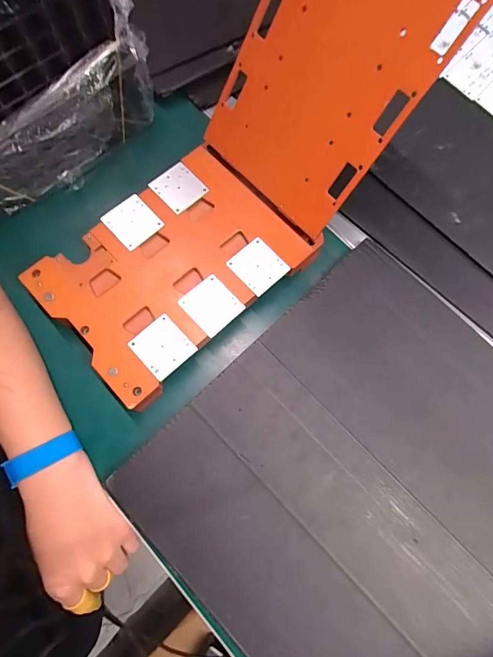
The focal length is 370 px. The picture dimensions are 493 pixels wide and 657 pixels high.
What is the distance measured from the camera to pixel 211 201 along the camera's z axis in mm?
383

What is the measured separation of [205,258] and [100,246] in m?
0.10

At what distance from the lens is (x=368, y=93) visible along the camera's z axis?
0.29 metres

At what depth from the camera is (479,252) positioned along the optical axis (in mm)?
403

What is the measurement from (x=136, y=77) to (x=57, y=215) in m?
0.16

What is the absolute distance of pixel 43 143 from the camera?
0.35 metres

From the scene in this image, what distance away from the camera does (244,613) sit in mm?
306

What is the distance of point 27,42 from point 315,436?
420 mm

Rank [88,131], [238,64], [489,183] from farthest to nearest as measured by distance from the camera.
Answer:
1. [489,183]
2. [88,131]
3. [238,64]

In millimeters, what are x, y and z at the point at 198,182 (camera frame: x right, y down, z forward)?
(-49, -151, 387)

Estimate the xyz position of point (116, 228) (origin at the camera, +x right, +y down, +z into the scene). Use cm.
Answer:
(-12.9, -9.9, 36.9)

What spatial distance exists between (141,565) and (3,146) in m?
0.48

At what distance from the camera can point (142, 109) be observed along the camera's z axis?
1.390ft

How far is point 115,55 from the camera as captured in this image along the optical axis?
0.34 metres

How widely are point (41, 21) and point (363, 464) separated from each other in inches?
18.40

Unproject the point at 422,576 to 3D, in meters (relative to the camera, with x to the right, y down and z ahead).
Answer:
(0.154, 0.217, 0.315)

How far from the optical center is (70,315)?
1.124ft

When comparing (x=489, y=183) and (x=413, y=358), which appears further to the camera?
(x=489, y=183)

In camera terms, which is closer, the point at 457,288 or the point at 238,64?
the point at 238,64

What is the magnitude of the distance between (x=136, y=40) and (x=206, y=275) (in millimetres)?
231

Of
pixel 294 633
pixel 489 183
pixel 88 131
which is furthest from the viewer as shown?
pixel 489 183

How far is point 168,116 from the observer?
1.518 feet
